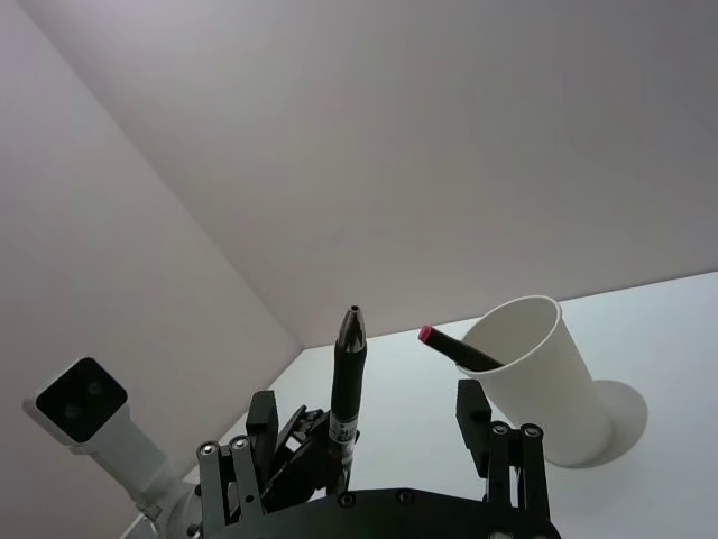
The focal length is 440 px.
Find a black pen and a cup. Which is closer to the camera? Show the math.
Black pen: pixel (350, 348), depth ≈ 15.0 cm
Cup: pixel (544, 387), depth ≈ 30.8 cm
Comparison: 15.0 < 30.8
Closer to the camera: black pen
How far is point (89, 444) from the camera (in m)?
0.270
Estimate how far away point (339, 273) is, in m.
0.753
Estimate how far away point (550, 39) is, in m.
0.382
